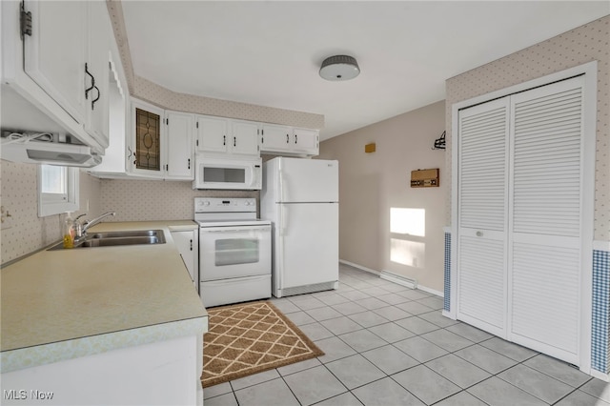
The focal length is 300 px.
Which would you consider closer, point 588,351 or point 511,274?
point 588,351

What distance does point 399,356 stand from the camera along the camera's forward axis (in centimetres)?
228

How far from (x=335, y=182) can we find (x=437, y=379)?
8.13ft

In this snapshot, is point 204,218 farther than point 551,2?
Yes

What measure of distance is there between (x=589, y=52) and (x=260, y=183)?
3.20m

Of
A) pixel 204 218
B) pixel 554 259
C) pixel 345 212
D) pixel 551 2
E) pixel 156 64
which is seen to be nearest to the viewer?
pixel 551 2

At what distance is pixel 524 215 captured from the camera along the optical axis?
8.01 ft

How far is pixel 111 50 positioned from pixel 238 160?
7.24ft

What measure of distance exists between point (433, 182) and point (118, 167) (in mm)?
3369

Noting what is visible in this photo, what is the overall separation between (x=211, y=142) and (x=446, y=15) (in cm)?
267

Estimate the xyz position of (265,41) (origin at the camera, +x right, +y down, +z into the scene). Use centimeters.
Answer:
(-31, -125, 234)

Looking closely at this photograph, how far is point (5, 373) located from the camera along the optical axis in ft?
2.12

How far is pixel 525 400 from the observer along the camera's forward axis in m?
1.80

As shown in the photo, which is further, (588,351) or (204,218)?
(204,218)

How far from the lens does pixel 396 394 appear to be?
6.07ft

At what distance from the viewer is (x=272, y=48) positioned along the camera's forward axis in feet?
8.01

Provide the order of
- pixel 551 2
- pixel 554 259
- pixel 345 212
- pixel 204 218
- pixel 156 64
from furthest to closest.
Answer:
pixel 345 212
pixel 204 218
pixel 156 64
pixel 554 259
pixel 551 2

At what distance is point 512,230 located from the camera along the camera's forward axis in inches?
99.3

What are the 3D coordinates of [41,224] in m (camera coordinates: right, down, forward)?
(-1.51, 0.12, 1.72)

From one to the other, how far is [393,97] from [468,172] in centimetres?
131

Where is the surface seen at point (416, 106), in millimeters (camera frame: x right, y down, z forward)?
(1443, -1257, 3916)

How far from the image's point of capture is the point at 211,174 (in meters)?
3.62

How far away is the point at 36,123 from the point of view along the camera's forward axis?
892mm
